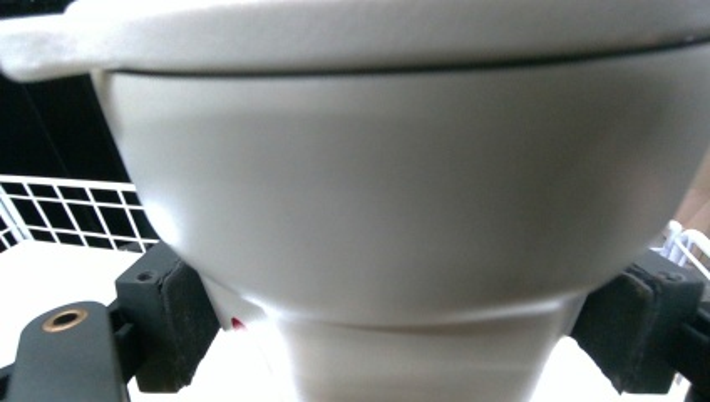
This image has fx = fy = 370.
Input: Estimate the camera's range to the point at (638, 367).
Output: 7 centimetres
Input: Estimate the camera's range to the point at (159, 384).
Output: 7 centimetres
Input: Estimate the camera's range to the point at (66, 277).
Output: 23 centimetres
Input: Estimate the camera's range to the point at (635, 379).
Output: 7 centimetres
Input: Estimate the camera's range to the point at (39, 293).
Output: 22 centimetres
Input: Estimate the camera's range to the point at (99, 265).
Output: 24 centimetres
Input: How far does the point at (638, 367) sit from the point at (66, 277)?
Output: 28 centimetres
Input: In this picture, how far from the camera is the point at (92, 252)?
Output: 25 centimetres
